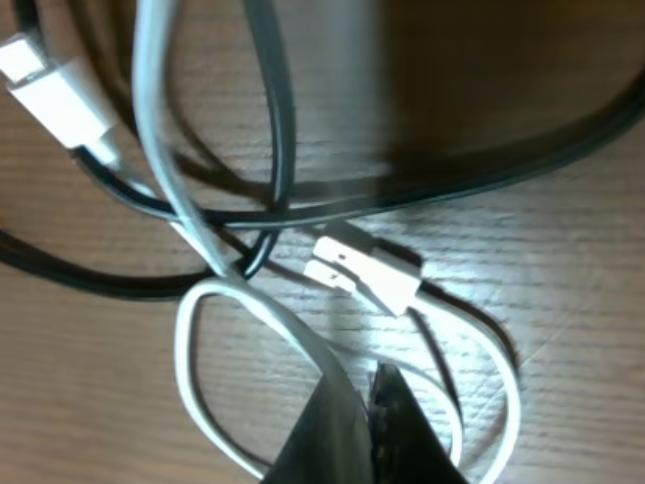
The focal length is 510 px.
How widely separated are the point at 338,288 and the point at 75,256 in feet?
0.250

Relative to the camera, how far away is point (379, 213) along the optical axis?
4.68 inches

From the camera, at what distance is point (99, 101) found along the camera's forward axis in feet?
0.406

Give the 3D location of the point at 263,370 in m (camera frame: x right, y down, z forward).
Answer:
(-0.017, 0.037, 0.149)

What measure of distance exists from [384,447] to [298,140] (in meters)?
0.070

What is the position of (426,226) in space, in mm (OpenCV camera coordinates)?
(24, -4, 118)

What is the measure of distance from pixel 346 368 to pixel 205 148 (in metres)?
0.070

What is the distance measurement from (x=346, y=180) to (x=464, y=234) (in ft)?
0.098

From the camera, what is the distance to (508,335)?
0.125 meters

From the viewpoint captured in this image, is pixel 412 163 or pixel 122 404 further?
pixel 122 404

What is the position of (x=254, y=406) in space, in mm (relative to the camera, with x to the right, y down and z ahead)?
(-20, 50, 156)

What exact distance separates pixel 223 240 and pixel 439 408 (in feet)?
0.244

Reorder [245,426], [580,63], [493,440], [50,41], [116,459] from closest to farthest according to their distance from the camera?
[580,63] < [50,41] < [493,440] < [245,426] < [116,459]

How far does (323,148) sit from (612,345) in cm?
8.4

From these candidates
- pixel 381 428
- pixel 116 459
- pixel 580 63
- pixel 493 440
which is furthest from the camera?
pixel 116 459

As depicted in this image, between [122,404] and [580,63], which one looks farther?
[122,404]

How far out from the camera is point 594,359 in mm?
122

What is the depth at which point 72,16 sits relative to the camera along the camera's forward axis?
11.6 cm

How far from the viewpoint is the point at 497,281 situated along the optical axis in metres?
0.119

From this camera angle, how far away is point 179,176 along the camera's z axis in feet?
0.418

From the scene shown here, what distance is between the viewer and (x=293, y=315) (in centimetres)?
13.7

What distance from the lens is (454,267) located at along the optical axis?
0.395ft

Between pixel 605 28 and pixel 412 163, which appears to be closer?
pixel 605 28
